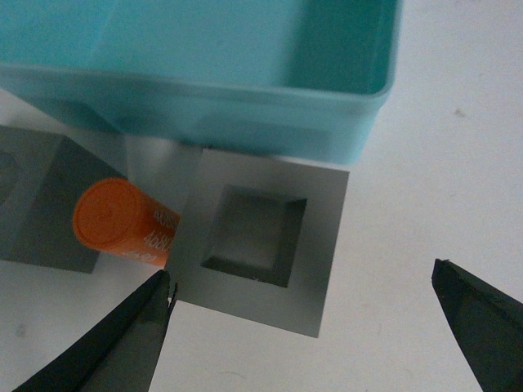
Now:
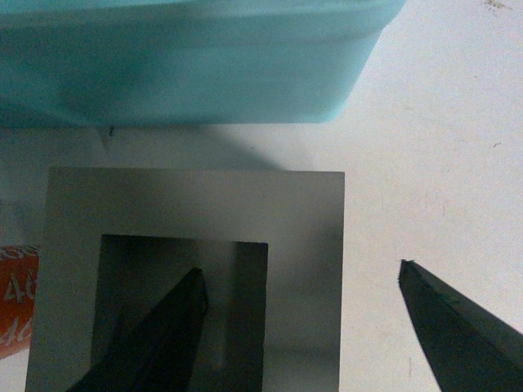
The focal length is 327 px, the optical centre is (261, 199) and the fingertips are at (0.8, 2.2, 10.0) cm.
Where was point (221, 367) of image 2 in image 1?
[270, 268]
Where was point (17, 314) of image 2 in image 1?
[164, 233]
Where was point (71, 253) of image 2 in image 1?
[209, 191]
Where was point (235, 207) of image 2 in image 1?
[295, 180]
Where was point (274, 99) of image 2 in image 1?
[317, 142]
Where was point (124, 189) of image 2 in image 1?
[238, 165]
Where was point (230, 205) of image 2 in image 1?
[292, 179]
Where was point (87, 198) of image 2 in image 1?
[220, 167]
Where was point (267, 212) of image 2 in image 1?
[310, 185]
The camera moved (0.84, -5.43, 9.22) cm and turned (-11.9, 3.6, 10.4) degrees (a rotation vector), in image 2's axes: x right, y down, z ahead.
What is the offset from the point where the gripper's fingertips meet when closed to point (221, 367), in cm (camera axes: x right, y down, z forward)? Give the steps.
Same point in image 1: (270, 268)
Lens distortion: small
Without the rotation = (270, 268) rotated by (11.9, -3.6, -10.4) degrees = (255, 199)
Disparity in y = 199 - 367 = -168 px
Pixels from centre = 199 - 199 = 0 px
Depth = (focal length * move down - pixels from centre * move ahead) / disparity = (327 * (-5.43) - 0 * 9.22) / (-168) = (-1775.61 - 0) / (-168) = -1775.61 / (-168) = 10.6 cm
Right of the camera = (x - centre x) * depth / focal length = (221 - 261) * 10.6 / 327 = -1.3 cm
Down from the camera = (y - centre y) * depth / focal length = (367 - 199) * 10.6 / 327 = 5.4 cm
From the fingertips = (right, down, depth) - fingertips = (-1.3, 5.4, 10.6) - (0.8, 2.2, 10.0) = (-2.1, 3.2, 0.6) cm
Between the fingers? no
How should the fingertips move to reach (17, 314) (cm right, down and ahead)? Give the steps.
Same point in image 1: (164, 233)
Lens distortion: small
Without the rotation = (164, 233) rotated by (11.9, -3.6, -10.4) degrees = (144, 184)
Disparity in y = 184 - 314 = -130 px
Pixels from centre = 184 - 199 = -15 px
Depth = (focal length * move down - pixels from centre * move ahead) / disparity = (327 * (-5.43) - (-15) * 9.22) / (-130) = (-1775.61 - (-138.3)) / (-130) = -1637.31 / (-130) = 12.6 cm
Right of the camera ≈ -9.6 cm
Down from the camera ≈ 4.5 cm
From the fingertips = (right, down, depth) - fingertips = (-9.6, 4.5, 12.6) - (0.8, 2.2, 10.0) = (-10.4, 2.3, 2.6) cm
Between the fingers? no
